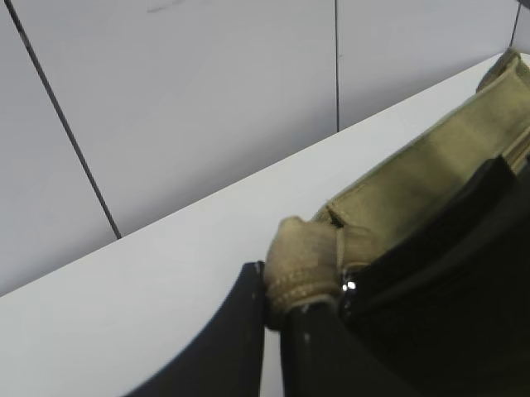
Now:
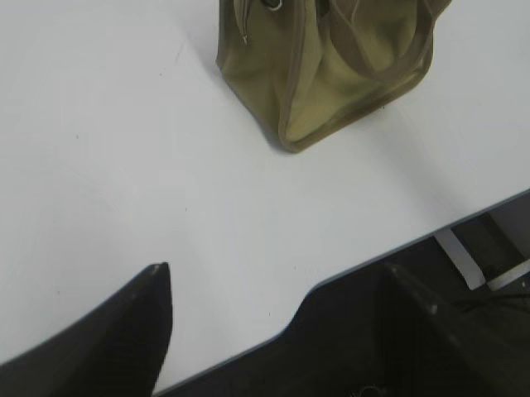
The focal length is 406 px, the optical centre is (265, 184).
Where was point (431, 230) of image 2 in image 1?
out of view
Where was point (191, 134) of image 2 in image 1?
out of view
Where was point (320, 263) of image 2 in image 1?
out of view
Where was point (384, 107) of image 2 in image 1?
out of view
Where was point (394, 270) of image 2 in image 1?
on the gripper
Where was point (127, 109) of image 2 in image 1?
out of view
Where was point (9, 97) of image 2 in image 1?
out of view
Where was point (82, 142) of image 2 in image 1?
out of view
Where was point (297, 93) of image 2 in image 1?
out of view
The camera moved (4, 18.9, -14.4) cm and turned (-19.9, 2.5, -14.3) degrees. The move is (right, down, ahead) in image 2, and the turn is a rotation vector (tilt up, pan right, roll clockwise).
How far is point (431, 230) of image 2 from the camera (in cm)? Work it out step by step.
In image 1: out of view, so can't triangulate
Estimated depth ≈ 38.5 cm
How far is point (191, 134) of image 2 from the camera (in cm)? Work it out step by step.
In image 1: out of view, so can't triangulate
Estimated depth ≈ 42.6 cm
